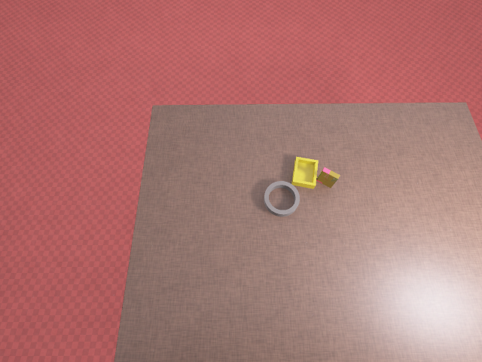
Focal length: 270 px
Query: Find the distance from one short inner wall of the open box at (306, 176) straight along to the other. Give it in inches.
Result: about 2.7 inches
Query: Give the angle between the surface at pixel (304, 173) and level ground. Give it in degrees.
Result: about 0 degrees
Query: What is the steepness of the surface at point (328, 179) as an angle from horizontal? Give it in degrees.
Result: about 90 degrees
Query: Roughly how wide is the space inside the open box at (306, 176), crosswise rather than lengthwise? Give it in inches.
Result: about 2.0 inches
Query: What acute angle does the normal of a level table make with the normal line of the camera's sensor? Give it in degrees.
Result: about 23 degrees
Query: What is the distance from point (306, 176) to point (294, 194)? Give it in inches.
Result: about 3.0 inches
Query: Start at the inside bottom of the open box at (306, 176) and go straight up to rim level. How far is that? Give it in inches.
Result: about 0.7 inches
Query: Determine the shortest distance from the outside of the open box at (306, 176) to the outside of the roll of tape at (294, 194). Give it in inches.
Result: about 0.3 inches
